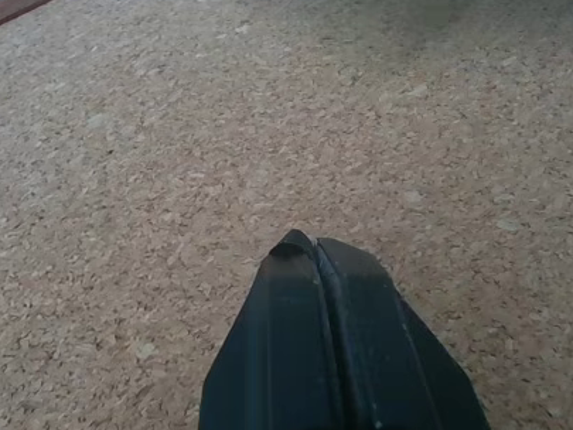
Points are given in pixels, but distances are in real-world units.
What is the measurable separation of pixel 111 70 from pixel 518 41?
117 millimetres

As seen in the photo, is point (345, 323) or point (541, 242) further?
point (541, 242)

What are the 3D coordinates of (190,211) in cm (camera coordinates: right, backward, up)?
(-2.2, -12.4, 0.0)

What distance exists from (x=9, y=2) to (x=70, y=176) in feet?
0.366

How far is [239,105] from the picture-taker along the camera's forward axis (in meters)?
0.147

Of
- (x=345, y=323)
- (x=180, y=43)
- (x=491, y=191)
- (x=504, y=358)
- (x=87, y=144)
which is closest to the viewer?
(x=345, y=323)

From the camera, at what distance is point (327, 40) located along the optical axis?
0.161m

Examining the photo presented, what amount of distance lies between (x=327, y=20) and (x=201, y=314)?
0.104 meters

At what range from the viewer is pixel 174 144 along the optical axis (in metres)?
0.139

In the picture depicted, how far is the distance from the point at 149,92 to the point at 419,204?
84mm

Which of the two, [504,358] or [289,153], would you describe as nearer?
[504,358]

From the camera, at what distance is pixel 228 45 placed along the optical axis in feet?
0.546

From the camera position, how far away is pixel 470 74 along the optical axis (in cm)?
14.3

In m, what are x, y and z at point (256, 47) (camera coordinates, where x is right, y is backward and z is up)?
(-0.009, -0.164, 0.049)

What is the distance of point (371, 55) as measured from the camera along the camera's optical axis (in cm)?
15.3

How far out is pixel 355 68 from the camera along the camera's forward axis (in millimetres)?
150

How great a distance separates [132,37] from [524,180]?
0.417 ft

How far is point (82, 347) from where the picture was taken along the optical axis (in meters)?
0.104

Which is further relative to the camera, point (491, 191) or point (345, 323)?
point (491, 191)

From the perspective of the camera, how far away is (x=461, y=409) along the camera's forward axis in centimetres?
6.5

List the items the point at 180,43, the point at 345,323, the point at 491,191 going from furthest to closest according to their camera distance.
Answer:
the point at 180,43 > the point at 491,191 > the point at 345,323

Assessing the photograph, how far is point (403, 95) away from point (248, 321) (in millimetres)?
85

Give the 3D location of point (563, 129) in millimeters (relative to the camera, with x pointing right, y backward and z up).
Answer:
(62, -126, 19)
